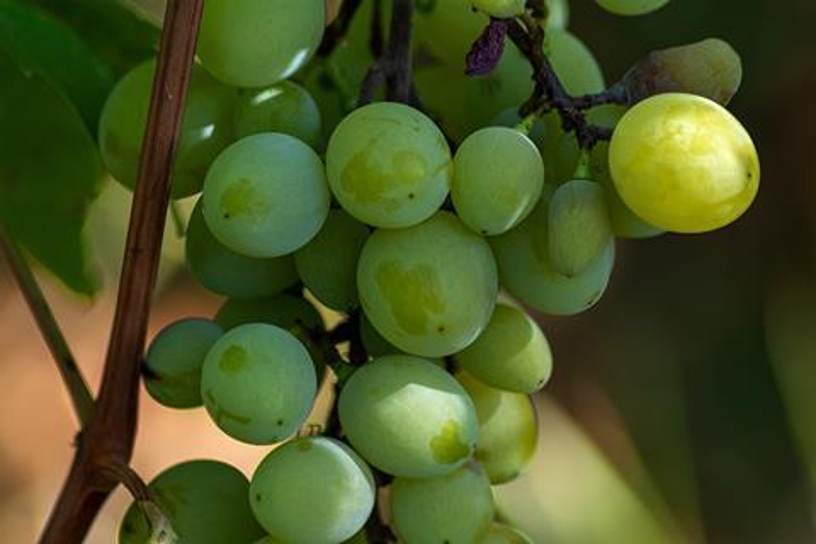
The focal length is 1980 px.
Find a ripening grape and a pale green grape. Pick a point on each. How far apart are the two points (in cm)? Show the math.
Ripening grape: at (684, 164), depth ≈ 22.1 cm
Pale green grape: at (429, 286), depth ≈ 22.9 cm
Offset across the image ≈ 3.1 cm
Depth offset = 22.9 − 22.1 = 0.8 cm
Total distance = √(offset across the image² + depth offset²) = √(3.1² + 0.8²) = 3.2 cm
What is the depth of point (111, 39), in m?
0.291
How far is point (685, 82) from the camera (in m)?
0.234
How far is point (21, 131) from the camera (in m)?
0.286
